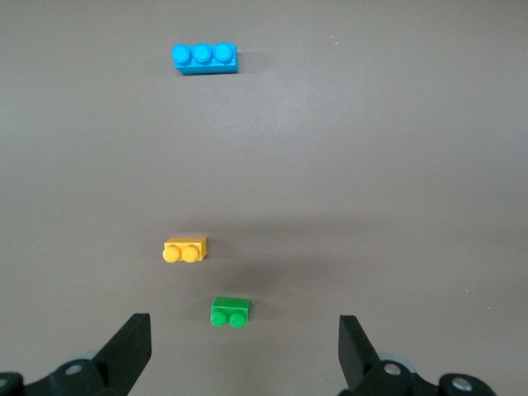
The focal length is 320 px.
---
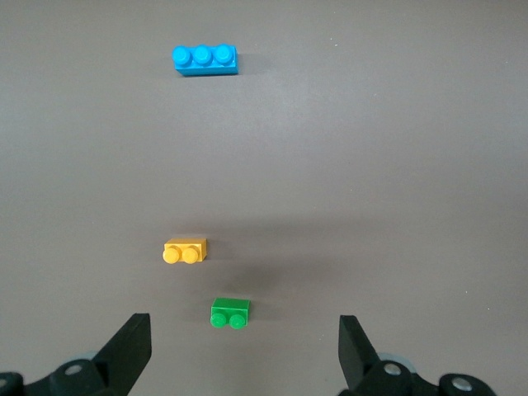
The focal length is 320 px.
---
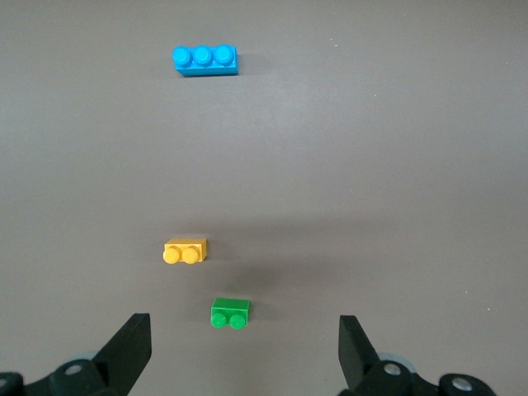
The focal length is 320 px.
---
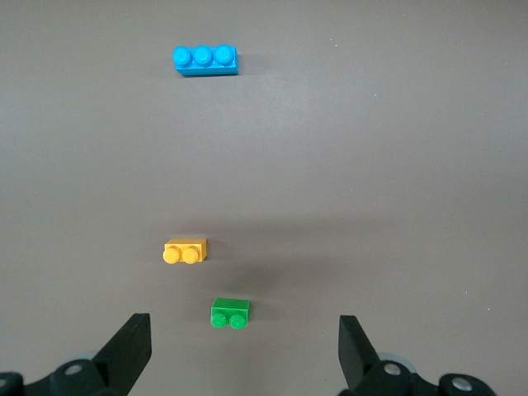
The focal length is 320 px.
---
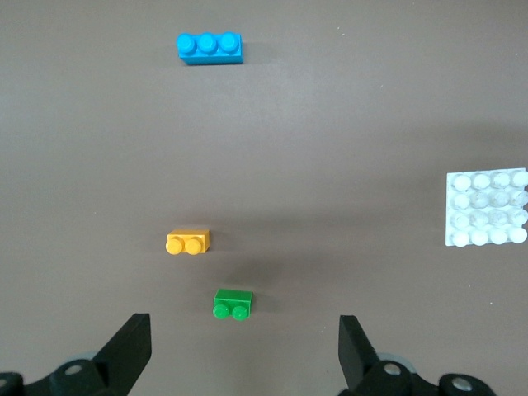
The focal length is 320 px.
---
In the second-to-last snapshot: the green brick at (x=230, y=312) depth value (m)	0.54
